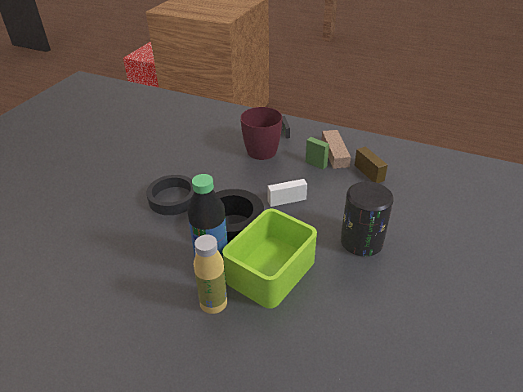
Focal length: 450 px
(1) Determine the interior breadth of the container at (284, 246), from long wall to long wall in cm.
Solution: 8.8
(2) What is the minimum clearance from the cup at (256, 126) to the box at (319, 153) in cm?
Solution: 6.1
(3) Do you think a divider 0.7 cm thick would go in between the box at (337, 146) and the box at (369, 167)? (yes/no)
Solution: Yes
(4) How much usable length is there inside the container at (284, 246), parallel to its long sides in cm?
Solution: 12.0
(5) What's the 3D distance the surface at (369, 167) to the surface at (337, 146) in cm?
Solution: 9.4
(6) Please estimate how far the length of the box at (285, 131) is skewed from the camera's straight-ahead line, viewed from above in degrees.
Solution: 10
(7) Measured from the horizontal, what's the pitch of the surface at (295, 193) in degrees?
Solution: 90
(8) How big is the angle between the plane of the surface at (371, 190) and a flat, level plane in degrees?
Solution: 0
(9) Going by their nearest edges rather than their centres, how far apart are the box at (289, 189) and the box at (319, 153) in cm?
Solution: 9.4
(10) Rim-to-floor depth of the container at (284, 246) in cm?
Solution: 6.0
